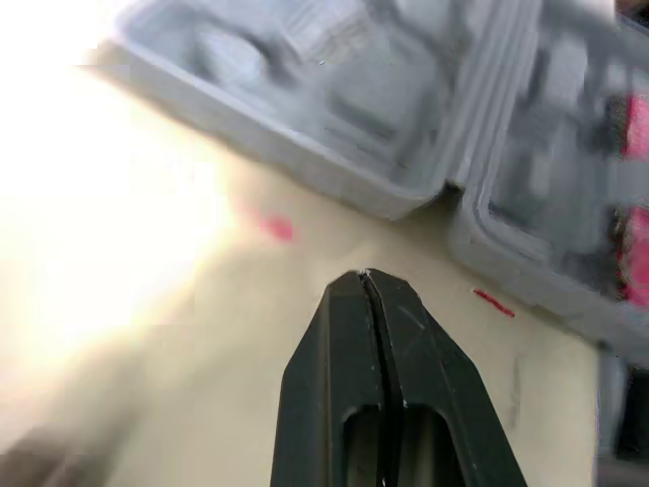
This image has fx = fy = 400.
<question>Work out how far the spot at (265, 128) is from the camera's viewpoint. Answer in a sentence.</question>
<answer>It's about 4.9 in away.</answer>
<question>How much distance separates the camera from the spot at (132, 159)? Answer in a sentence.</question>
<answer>It's 4.6 in away.</answer>
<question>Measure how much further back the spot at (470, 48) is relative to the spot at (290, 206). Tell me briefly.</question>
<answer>2.0 in, approximately.</answer>
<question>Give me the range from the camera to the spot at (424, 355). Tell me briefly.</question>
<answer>Looks like 2.5 in.</answer>
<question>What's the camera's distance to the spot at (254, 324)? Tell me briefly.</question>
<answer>Estimated at 4.2 in.</answer>
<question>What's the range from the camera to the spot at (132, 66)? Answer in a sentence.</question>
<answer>That's 4.9 in.</answer>
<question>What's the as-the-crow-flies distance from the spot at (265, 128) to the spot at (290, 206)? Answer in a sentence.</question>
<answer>The distance is about 1.0 in.</answer>
